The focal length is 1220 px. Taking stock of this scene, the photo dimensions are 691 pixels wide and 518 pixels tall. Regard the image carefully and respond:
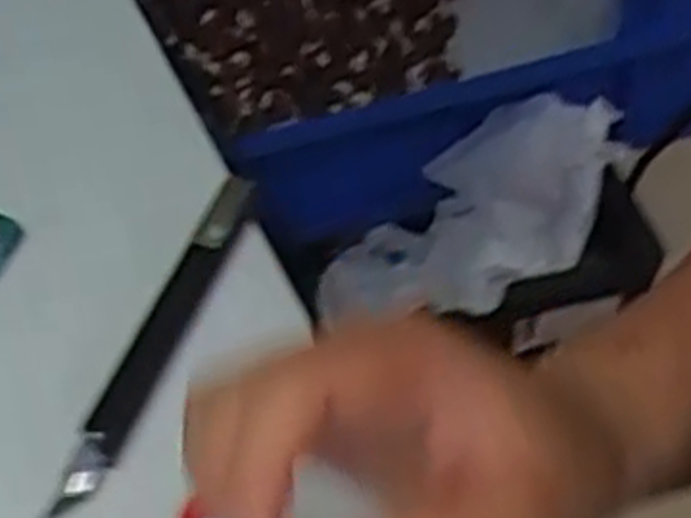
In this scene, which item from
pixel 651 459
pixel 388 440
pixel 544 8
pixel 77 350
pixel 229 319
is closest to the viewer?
pixel 388 440

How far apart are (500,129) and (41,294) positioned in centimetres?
35.6

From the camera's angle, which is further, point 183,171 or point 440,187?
point 440,187

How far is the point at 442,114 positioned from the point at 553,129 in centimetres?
8.1

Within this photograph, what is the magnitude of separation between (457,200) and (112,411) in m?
0.594

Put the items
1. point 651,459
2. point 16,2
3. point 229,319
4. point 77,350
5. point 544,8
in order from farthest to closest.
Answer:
point 544,8 > point 77,350 > point 16,2 > point 229,319 > point 651,459

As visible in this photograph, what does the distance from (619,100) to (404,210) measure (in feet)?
0.586

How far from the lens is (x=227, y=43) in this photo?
1119 mm

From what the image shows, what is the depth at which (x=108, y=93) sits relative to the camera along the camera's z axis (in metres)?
0.709

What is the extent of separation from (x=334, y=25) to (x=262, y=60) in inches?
2.85

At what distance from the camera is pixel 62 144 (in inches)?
28.66

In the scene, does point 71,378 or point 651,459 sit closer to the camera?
point 651,459

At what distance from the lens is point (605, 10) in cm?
107.6

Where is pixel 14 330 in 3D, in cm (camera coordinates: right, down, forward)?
(-23.9, 5.2, 86.3)

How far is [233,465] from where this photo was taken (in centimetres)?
25.6

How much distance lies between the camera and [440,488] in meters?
0.262

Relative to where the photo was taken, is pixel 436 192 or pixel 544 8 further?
pixel 544 8

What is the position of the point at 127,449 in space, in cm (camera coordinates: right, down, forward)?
(-7.1, 6.2, 39.0)

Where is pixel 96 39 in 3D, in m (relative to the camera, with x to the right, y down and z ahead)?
(-0.134, -0.119, 0.653)

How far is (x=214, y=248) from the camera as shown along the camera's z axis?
1.415 ft

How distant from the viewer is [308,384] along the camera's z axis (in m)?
0.253

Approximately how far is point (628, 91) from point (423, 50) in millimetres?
240

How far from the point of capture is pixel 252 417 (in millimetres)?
255
